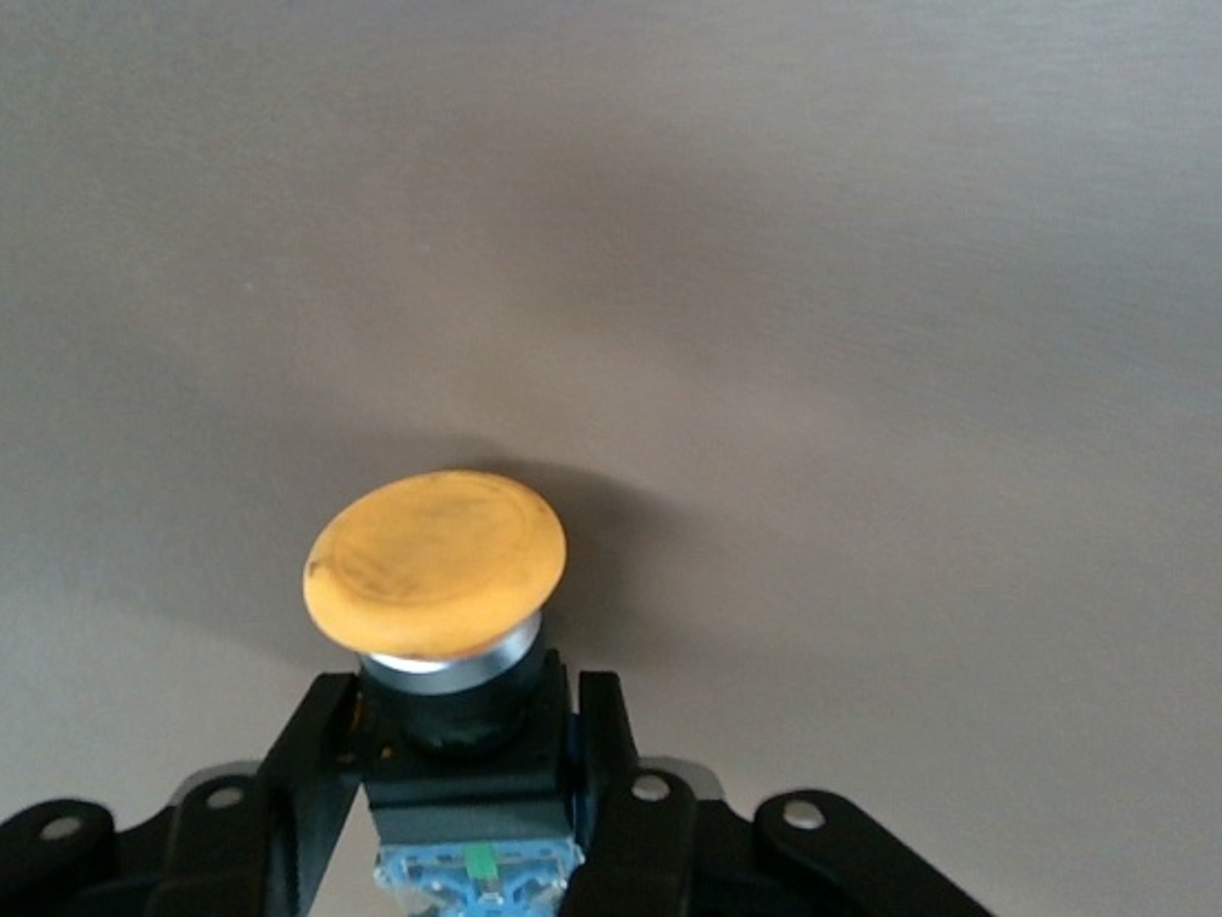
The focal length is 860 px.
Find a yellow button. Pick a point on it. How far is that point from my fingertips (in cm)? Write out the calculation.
Where the fingertips would meet: at (466, 719), depth ≈ 16.4 cm
Yellow button: at (448, 557), depth ≈ 12.1 cm
Ahead = object depth - fingertip depth = 12.1 - 16.4 = -4.3 cm
Right of the fingertips ≈ 0.0 cm
Down from the fingertips ≈ -3.9 cm
Distance = √(ahead² + right² + down²) = √((-4.3)² + 0.0² + (-3.9)²) = 5.8 cm
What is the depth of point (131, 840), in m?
0.11
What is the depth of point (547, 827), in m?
0.13
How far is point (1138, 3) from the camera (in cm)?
10.6
